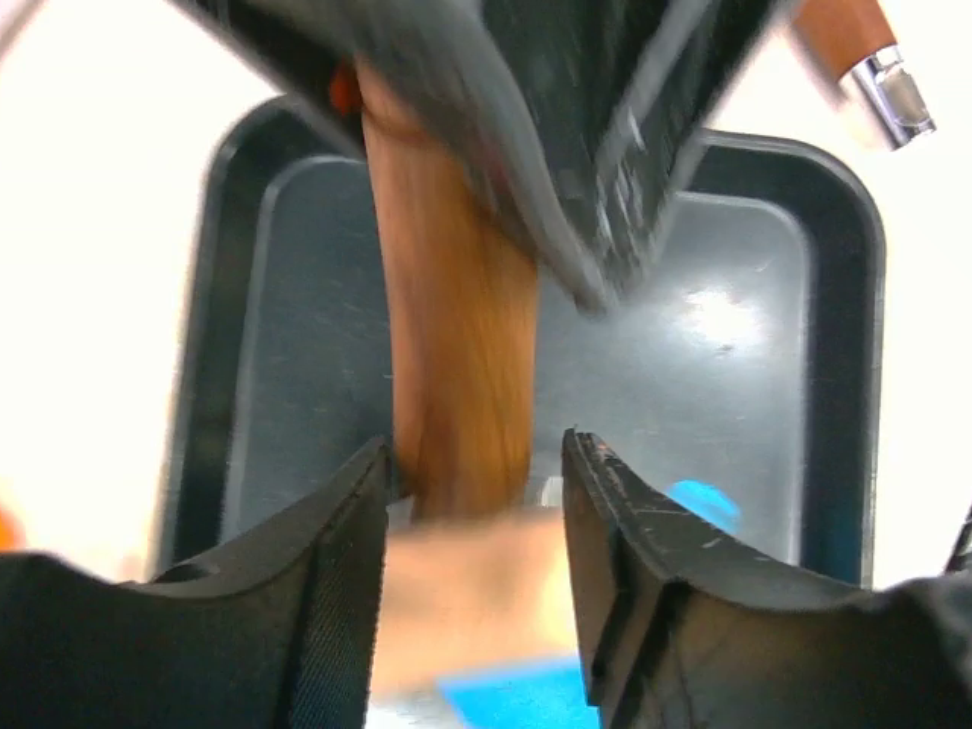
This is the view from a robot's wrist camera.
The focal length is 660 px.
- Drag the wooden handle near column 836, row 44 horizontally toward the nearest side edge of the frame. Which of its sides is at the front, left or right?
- right
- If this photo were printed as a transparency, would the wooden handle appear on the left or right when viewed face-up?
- right
